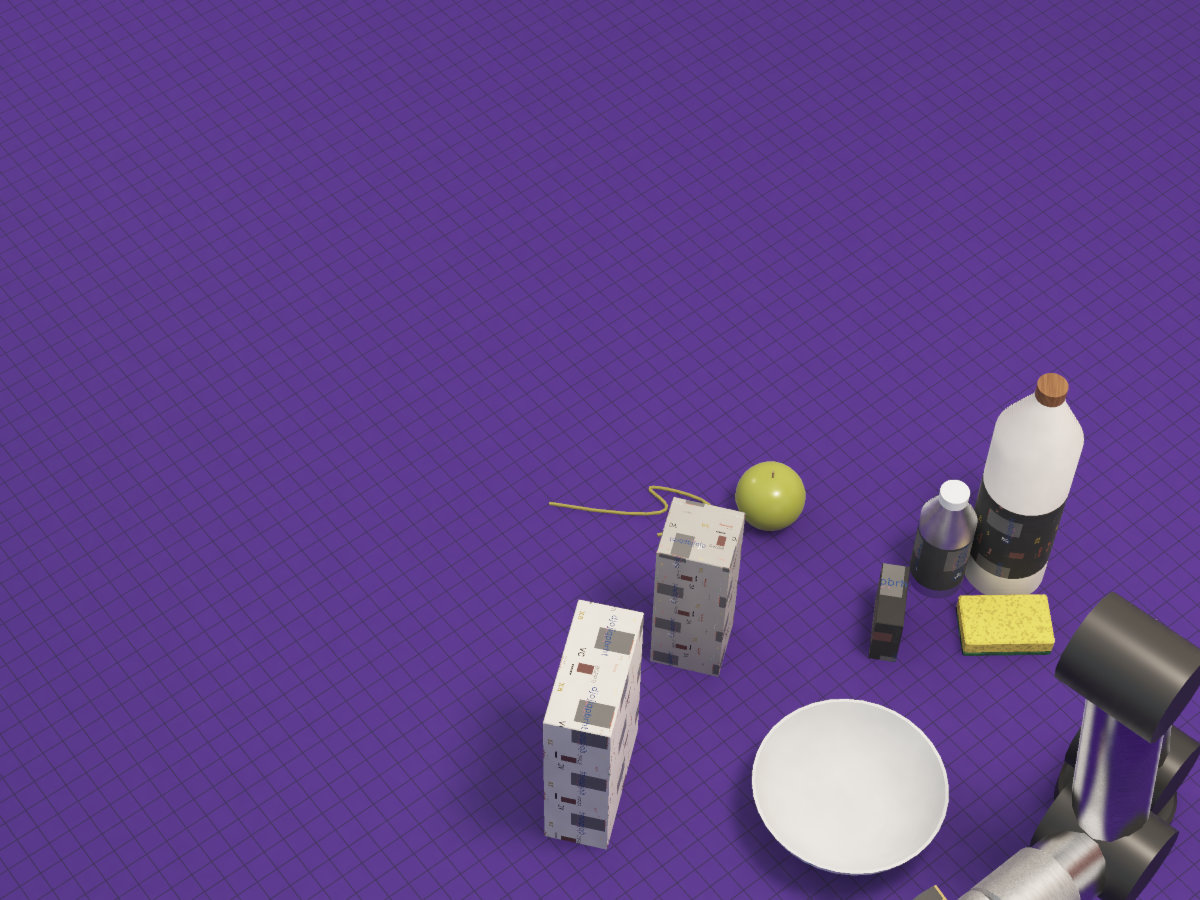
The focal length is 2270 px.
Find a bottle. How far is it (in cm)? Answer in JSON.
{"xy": [943, 542], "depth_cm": 232.8}
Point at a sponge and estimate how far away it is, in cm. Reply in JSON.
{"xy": [1004, 625], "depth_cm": 236.0}
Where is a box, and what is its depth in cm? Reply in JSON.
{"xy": [592, 723], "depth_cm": 205.8}
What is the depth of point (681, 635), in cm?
230.3
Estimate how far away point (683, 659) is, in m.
2.338
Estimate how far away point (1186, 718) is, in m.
2.325
